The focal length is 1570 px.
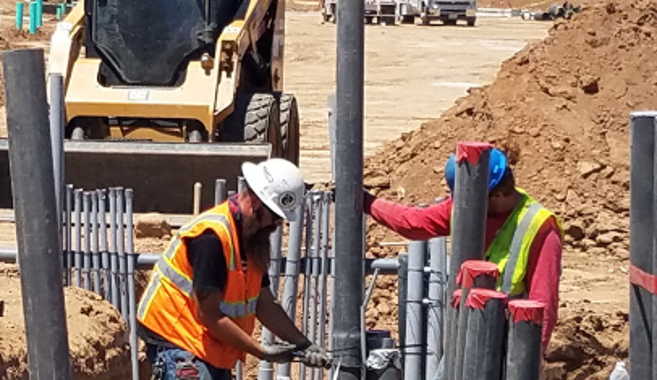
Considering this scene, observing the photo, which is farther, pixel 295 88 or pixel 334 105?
pixel 295 88

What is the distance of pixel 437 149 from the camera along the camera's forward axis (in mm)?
14330

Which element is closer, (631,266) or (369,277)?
(631,266)

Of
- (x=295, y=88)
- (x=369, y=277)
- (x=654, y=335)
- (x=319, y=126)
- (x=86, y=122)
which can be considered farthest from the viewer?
(x=295, y=88)

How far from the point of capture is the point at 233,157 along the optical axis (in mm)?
12134

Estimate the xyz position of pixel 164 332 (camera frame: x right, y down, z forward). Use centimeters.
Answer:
(-64, 56, 611)

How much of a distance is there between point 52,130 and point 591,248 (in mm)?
5746

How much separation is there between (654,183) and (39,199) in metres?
2.28

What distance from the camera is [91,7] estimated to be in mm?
13245

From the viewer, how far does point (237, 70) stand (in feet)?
43.2

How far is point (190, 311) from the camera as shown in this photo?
6.07 m

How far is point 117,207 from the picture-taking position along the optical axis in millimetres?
9268

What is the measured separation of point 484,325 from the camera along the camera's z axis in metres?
5.49

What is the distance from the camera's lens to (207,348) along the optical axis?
20.0 feet

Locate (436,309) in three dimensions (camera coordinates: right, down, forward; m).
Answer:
(0.55, 0.62, 8.10)

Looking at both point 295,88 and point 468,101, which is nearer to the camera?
point 468,101

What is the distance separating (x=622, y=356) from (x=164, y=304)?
176 inches

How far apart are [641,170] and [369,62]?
29557 millimetres

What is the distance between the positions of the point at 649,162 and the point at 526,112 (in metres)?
8.70

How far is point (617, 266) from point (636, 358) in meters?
6.57

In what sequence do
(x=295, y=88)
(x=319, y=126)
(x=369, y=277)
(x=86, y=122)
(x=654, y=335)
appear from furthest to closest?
(x=295, y=88) → (x=319, y=126) → (x=86, y=122) → (x=369, y=277) → (x=654, y=335)

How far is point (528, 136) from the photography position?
13697 mm

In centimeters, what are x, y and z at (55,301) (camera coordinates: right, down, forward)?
(-105, 43, 602)
